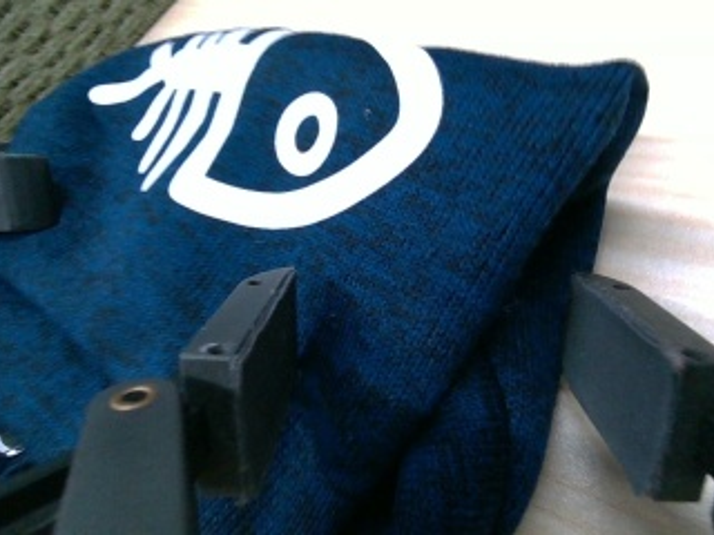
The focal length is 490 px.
How far off is the point @ (x=380, y=257) from whoever took this picture, in m? Tell me briefly.
Answer:
It's roughly 0.099 m from the lens.
From the camera, how far is the spot at pixel (x=275, y=114), in m? Tell me briefly.
Answer:
0.126 m.
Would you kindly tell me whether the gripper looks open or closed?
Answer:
It looks open
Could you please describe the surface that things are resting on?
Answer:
They are resting on a pale surface that looks like light wood.
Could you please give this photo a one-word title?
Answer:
Fabric
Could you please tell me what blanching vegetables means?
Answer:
Briefly boiling, then cooling in ice water
Now determine: the spot at pixel (x=565, y=150) or the spot at pixel (x=355, y=159), which is farther from the camera? Tell me briefly.
Answer:
Probably the spot at pixel (x=355, y=159).
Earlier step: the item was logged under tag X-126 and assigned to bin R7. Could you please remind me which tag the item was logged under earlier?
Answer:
The item was logged under tag X-126.
